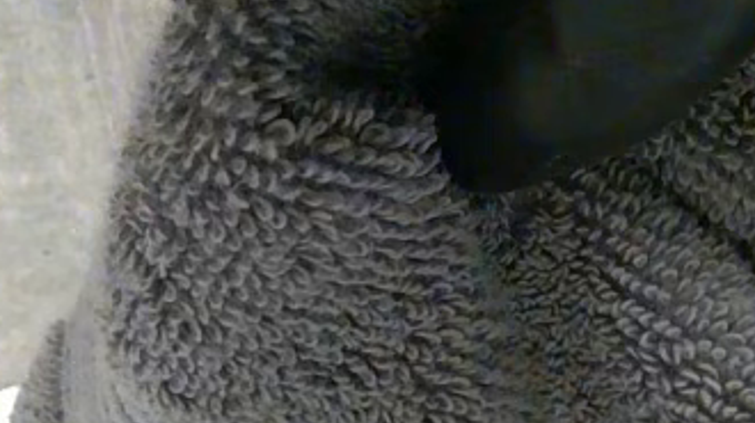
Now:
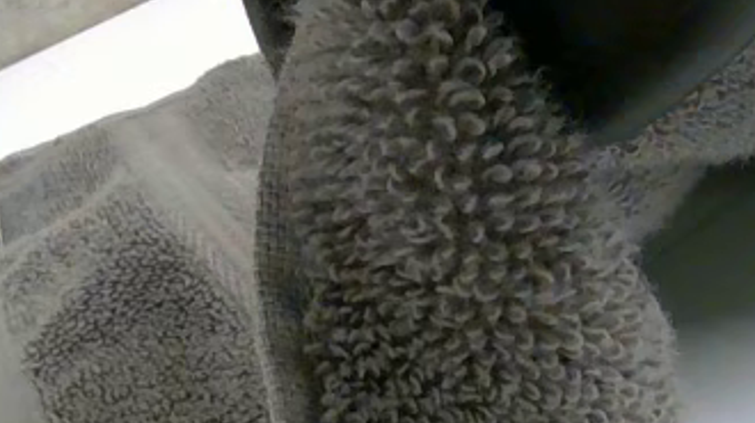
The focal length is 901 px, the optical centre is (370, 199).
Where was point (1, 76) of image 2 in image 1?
out of view
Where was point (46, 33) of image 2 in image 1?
out of view
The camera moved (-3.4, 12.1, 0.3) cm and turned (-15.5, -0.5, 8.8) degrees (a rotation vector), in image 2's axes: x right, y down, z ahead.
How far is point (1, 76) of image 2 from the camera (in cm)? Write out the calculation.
In image 1: out of view, so can't triangulate
Depth by eye ≈ 62.2 cm
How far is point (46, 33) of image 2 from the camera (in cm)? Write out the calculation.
In image 1: out of view, so can't triangulate
Depth by eye ≈ 64.5 cm
